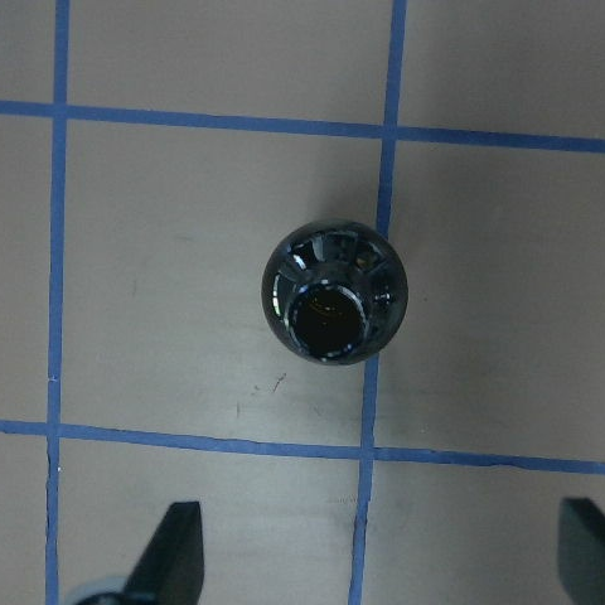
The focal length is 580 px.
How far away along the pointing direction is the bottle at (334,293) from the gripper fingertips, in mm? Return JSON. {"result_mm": 71}
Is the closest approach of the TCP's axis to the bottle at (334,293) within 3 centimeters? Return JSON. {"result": false}
